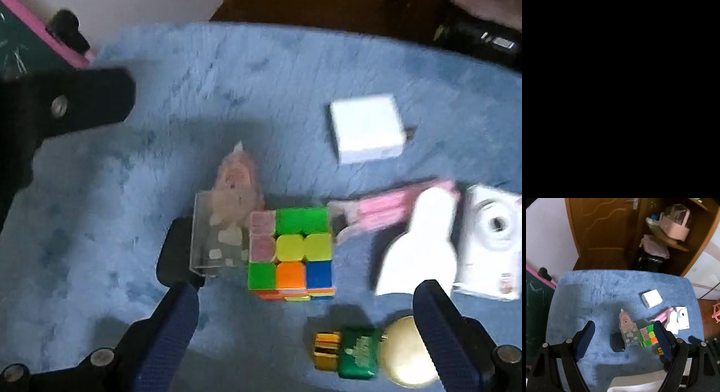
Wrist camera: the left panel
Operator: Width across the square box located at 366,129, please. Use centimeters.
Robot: Somewhere near 5.8 centimeters.
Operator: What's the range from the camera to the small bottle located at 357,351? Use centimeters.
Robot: About 20.1 centimeters from the camera.
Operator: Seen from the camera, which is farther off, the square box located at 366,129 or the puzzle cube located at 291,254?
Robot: The square box sits farther back.
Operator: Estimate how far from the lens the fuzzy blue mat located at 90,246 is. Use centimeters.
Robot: Around 28.4 centimeters.
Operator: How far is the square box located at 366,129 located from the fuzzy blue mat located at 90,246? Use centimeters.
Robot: Roughly 27.9 centimeters.
